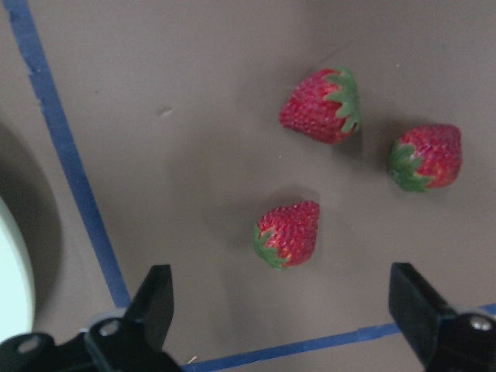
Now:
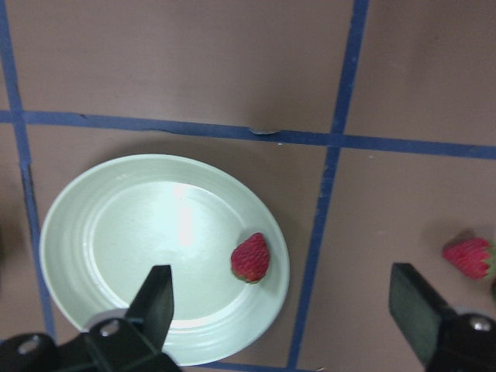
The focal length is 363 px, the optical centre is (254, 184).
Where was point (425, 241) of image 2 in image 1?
[246, 112]
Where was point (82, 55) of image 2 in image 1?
out of view
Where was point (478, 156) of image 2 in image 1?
out of view
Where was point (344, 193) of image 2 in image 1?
[67, 57]
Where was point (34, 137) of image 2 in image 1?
out of view
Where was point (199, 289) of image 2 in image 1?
out of view
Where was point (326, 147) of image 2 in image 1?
out of view
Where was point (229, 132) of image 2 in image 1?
out of view
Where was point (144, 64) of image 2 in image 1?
out of view
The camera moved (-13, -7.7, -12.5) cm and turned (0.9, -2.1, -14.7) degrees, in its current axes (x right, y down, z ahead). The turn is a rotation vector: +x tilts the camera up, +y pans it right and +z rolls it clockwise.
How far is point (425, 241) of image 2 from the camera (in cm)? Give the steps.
Same point in image 1: (246, 112)
Lens distortion: small
With the camera's turn undone = (246, 112) rotated by (-0.9, 2.1, 14.7) degrees = (277, 120)
Parallax in x = 277 - 425 = -148 px
Pixels from centre = 277 - 254 = 23 px
Depth = (focal length * move right - pixels from centre * move ahead) / parallax = (363 * (-13) - 23 * (-12.5)) / (-148) = (-4719 - (-287.5)) / (-148) = -4431.5 / (-148) = 29.9 cm
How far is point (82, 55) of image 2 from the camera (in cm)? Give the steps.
Same point in image 1: out of view, so can't triangulate
Depth by eye ~ 25.2 cm
